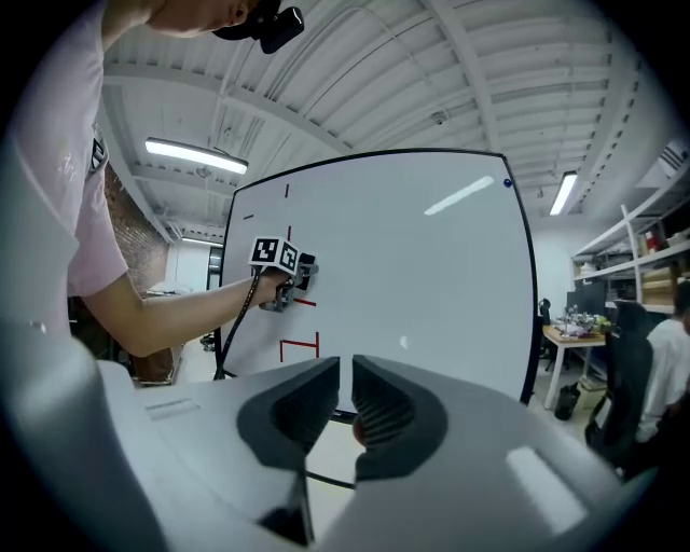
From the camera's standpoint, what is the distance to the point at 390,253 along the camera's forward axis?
0.454m

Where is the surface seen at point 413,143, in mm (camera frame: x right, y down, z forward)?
(814, -1607, 1578)

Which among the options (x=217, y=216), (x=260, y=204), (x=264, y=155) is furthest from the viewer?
(x=217, y=216)

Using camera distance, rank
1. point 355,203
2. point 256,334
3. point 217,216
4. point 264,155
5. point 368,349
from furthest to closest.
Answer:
1. point 217,216
2. point 264,155
3. point 256,334
4. point 355,203
5. point 368,349

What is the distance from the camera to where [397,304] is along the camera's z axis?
0.433 m

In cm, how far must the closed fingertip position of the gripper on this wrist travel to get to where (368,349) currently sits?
37.4

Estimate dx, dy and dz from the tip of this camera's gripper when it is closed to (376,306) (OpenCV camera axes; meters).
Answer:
(0.092, 0.033, 0.341)

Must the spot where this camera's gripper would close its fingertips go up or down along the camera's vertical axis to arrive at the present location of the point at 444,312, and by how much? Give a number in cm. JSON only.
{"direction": "down", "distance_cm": 4.4}

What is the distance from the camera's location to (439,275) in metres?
0.410

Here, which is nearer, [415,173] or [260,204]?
[415,173]

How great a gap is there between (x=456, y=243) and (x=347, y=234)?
1.059 ft

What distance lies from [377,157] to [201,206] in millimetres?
4005

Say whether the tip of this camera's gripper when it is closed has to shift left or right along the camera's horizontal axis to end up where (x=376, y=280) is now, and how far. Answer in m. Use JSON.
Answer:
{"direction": "right", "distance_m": 0.093}

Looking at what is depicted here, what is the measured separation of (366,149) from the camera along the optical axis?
5.735ft

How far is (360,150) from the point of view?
1771mm

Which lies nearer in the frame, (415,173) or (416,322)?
(416,322)

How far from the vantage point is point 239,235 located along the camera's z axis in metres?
0.638

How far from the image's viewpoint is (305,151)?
177.3 centimetres

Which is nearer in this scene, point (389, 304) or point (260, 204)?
point (389, 304)

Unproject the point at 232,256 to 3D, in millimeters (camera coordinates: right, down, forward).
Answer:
(-508, -89, 637)

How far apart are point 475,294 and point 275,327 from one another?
25.09 inches

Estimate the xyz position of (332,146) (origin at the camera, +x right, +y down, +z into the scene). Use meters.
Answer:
(-0.156, -1.464, 1.547)

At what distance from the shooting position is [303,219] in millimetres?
549

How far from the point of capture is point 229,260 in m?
0.640

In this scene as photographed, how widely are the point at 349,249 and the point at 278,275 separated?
22.9 centimetres

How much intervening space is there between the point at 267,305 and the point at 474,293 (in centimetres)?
53.2

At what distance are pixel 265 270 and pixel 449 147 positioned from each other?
96.46 inches
